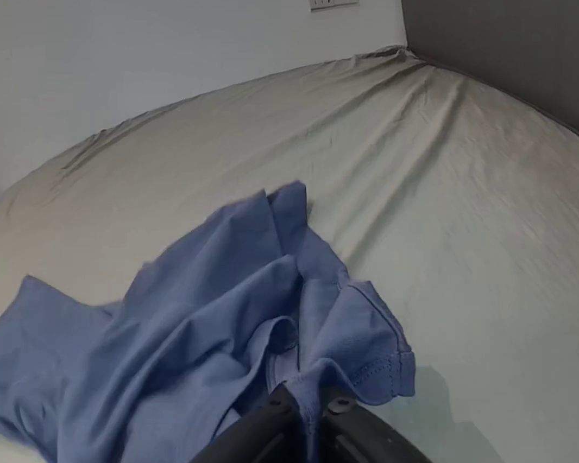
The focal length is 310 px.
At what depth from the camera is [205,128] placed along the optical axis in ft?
2.346

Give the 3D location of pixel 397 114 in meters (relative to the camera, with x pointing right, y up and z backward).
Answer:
(0.196, 0.220, -0.526)

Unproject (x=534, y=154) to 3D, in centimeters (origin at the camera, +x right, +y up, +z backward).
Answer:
(36.2, 12.2, -35.5)

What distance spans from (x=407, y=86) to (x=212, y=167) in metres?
0.485

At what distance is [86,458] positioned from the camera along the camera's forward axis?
0.547 ft

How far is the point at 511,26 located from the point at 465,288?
0.589 meters

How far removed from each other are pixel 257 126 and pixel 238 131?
0.141ft

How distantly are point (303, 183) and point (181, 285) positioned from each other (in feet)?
0.706

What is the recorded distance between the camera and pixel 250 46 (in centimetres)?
97.8

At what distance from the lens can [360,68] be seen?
856mm

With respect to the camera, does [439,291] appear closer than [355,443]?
No

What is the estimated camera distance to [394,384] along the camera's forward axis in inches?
5.35

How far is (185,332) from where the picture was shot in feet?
0.748

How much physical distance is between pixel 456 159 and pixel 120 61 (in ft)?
3.807

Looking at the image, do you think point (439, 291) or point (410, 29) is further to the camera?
point (410, 29)

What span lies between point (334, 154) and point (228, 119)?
1.244 ft

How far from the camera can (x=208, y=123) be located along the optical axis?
74.3 cm

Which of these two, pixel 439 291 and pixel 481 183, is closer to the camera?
pixel 439 291

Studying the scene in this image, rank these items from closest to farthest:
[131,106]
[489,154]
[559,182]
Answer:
[559,182] < [489,154] < [131,106]

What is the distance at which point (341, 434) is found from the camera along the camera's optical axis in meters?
0.067

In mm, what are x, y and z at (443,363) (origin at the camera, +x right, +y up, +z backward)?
(113, -98, -195)

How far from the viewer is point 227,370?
21.3 cm

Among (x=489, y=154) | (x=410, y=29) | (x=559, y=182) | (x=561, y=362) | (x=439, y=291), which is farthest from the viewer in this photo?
(x=410, y=29)
